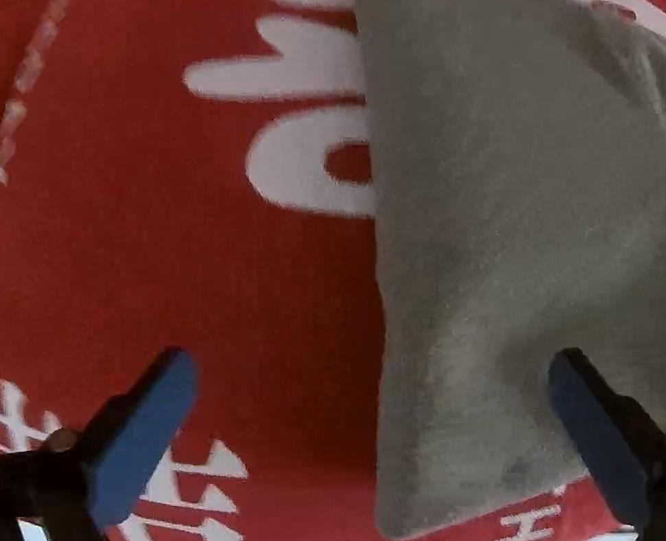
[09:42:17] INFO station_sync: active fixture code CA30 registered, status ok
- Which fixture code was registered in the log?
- CA30
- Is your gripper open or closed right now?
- My gripper is open.
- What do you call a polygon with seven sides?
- A polygon with seven sides is called a heptagon.
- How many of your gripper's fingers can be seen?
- Two fingers
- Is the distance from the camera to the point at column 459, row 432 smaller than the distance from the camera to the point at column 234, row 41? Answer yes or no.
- Yes.
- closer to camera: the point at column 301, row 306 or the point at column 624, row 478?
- The point at column 624, row 478.
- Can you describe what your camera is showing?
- A grey cloth lies over part of a red fabric surface with white lettering, and my two blue-padded gripper fingers show at the lower left and lower right.
